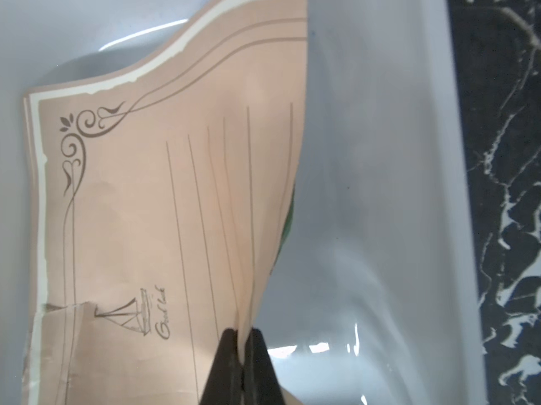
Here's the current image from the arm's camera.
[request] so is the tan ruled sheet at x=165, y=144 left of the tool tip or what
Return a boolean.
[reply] True
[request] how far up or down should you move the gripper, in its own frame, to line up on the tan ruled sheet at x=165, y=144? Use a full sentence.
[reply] In the gripper's own frame, the vertical correction needed to align with the tan ruled sheet at x=165, y=144 is 4.8cm up.
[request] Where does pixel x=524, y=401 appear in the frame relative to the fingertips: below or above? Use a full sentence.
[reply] Pixel x=524, y=401 appears below the fingertips in the frame.
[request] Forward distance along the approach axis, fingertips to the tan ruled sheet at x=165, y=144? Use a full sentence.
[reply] To be level with the tan ruled sheet at x=165, y=144, the gripper must still advance 5.3cm.
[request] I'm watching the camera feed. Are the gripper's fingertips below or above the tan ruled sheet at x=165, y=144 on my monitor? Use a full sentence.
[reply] In the photo, the gripper's fingertips are below the tan ruled sheet at x=165, y=144.
